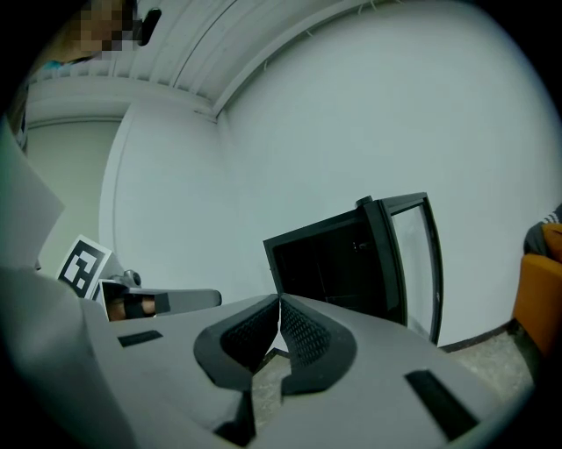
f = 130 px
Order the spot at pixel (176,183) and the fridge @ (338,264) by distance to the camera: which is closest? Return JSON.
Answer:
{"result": "fridge @ (338,264)"}
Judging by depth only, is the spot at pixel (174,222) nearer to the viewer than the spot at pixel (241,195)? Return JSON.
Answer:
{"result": true}
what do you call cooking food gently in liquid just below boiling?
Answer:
simmering
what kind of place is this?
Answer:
it's an indoor room with plain pale walls and a white ceiling.
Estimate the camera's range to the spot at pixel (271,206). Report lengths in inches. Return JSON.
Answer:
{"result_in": 37.0}
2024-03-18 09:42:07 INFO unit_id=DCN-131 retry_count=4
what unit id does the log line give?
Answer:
DCN-131
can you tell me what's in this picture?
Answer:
a fisheye view from a gripper with dark fingertips, facing a small black appliance with its door open against a pale wall, with a black and white square marker on the left and something orange on the right.
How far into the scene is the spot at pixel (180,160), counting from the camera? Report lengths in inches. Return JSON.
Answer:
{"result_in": 33.9}
